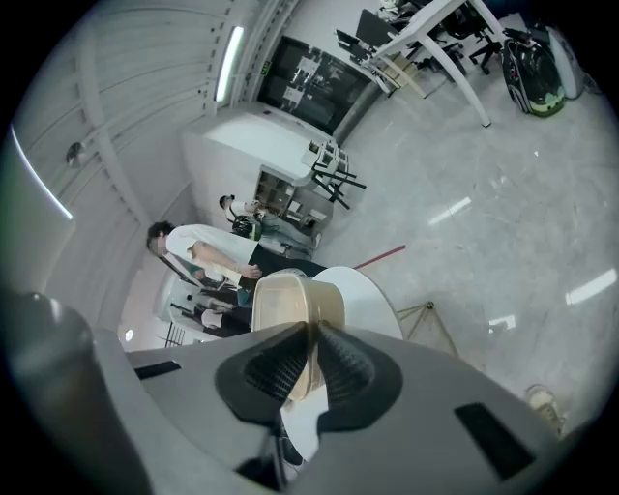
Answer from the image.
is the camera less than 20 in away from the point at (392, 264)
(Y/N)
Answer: N
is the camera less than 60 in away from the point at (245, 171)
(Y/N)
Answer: N
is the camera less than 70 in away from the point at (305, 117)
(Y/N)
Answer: N
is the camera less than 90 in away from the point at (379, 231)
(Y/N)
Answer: Y
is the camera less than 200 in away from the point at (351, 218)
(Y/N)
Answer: Y
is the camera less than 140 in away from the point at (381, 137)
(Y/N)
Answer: Y
